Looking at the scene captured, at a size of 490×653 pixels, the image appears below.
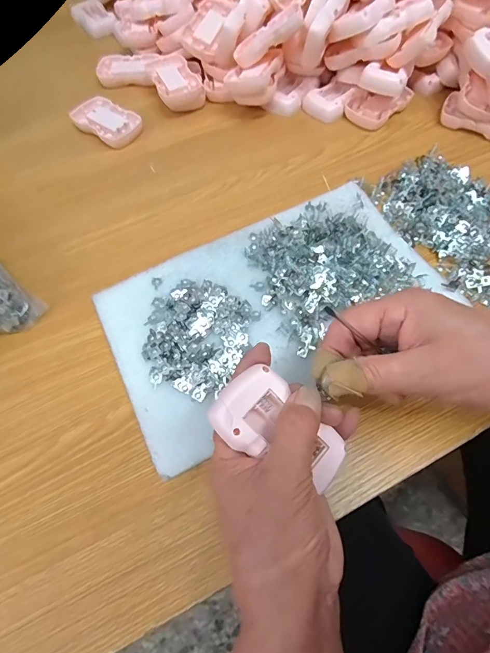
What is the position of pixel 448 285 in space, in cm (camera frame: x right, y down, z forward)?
(19.4, -3.9, 35.1)

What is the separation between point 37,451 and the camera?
0.987 ft

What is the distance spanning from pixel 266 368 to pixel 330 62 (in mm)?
445

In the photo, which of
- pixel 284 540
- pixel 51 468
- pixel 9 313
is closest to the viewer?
pixel 284 540

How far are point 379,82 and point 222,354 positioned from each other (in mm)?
390

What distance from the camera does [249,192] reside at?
16.86 inches

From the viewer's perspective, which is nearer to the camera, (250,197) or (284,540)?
(284,540)

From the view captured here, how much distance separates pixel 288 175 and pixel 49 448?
1.242 feet

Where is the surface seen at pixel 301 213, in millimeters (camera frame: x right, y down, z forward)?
(61, -120, 393)

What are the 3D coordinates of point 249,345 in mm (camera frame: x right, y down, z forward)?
(4, 17, 326)

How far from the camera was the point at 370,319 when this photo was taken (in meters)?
0.229

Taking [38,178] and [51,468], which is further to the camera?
[38,178]

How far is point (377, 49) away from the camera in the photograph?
1.453ft

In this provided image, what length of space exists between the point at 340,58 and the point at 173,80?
215 millimetres

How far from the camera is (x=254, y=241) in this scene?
1.242 ft

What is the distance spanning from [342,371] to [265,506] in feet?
0.286

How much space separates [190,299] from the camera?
344mm

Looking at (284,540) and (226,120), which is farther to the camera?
(226,120)

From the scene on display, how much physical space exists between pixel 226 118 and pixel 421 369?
434 mm

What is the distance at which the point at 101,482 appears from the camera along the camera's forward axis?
0.289 meters

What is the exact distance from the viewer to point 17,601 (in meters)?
0.255

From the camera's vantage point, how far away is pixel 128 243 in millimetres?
399

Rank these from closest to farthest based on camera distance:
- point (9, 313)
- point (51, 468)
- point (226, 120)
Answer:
point (51, 468) < point (9, 313) < point (226, 120)
